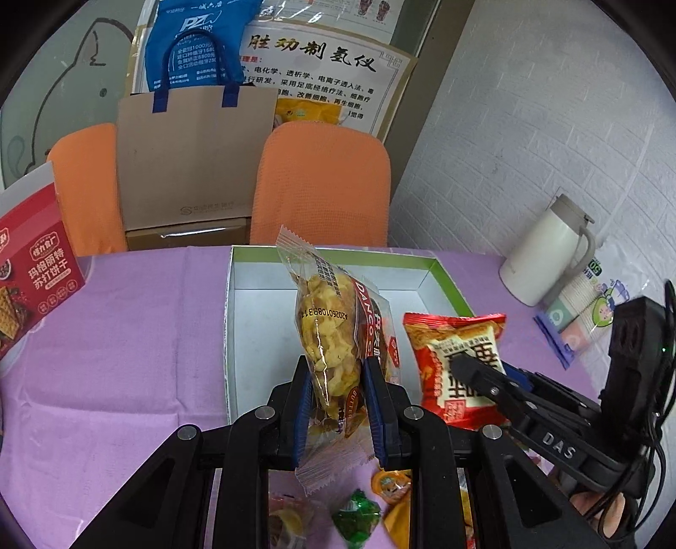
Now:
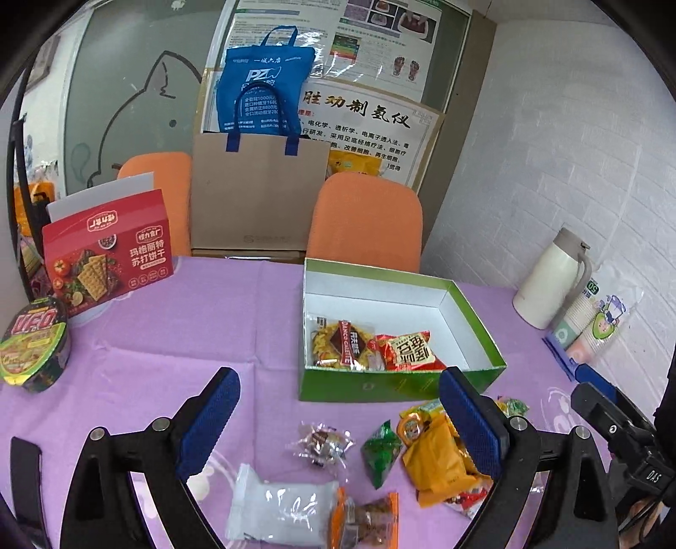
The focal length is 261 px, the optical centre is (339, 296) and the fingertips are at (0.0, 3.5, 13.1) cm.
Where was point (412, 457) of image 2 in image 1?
[396, 524]
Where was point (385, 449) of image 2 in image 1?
[361, 523]
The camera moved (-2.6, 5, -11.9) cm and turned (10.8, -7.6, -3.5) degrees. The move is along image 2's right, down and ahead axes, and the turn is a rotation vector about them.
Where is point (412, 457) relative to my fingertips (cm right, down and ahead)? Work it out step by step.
In image 1: (396, 524)
Lens distortion: too large to triangulate
Estimated depth ≈ 22.7 cm
Right of the camera ≈ 7.6 cm
Down from the camera ≈ 16.9 cm
Offset = (right, down, depth) − fingertips = (7.6, 16.9, 22.7) − (0.0, 3.5, 13.1) = (7.6, 13.4, 9.6) cm
Is that point where the fingertips would close? no
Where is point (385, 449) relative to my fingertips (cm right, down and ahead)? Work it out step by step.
In image 1: (361, 523)
Lens distortion: too large to triangulate
Estimated depth ≈ 22.0 cm
Right of the camera ≈ 4.5 cm
Down from the camera ≈ 15.0 cm
Offset = (right, down, depth) − fingertips = (4.5, 15.0, 22.0) − (0.0, 3.5, 13.1) = (4.5, 11.5, 8.9) cm
Is that point where the fingertips would close? no
